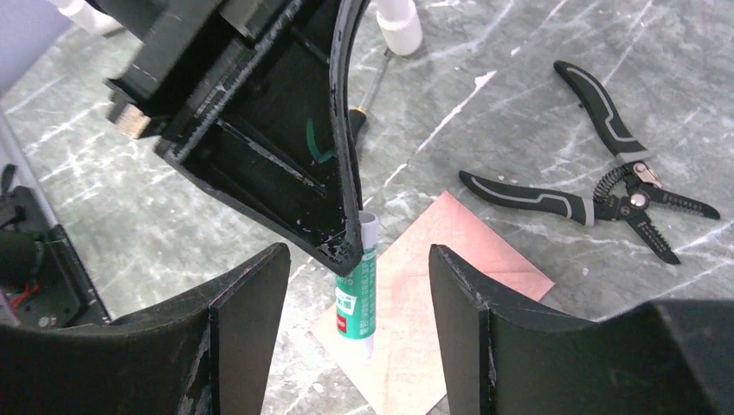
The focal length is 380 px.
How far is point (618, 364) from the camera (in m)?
0.041
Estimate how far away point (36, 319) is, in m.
0.392
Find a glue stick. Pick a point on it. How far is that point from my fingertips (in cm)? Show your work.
Where the fingertips would meet: pixel (359, 253), depth ~ 14.9 cm
Glue stick: pixel (357, 284), depth ~ 16.8 cm
Ahead = object depth - fingertip depth = 16.8 - 14.9 = 1.9 cm
Right of the fingertips ~ -0.1 cm
Down from the fingertips ~ 1.7 cm
Distance = sqrt(ahead**2 + right**2 + down**2) = sqrt(1.9**2 + (-0.1)**2 + 1.7**2) = 2.6 cm
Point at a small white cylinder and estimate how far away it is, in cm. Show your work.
Pixel: (398, 21)
Edges: (381, 30), (419, 20)
Size in pixels = sqrt((419 - 381)**2 + (30 - 20)**2) = 39 px
Actual size ~ 3.3 cm
Distance from the camera = focal length * actual size / size in pixels = 380 * 3.3 / 39 = 32.2 cm
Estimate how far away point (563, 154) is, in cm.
29.8
